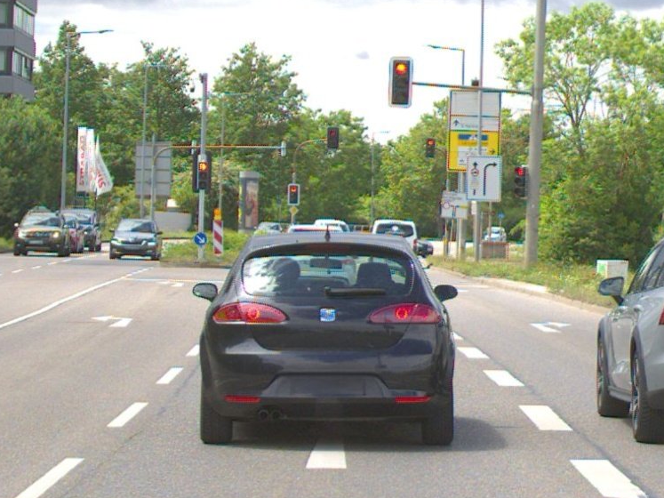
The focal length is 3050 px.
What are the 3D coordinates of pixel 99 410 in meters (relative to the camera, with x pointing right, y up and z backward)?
(-1.84, -1.27, -24.20)

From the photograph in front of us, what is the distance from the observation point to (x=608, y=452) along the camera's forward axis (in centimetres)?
2033

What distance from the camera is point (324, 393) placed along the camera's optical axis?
1941 cm

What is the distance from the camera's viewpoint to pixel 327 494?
16.9 m

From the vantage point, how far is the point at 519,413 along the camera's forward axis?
24458 millimetres

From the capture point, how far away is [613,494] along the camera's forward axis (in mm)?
16877

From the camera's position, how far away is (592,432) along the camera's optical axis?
2230 centimetres

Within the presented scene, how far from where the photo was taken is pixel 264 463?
746 inches

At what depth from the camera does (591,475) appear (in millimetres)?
18371

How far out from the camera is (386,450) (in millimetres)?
20362
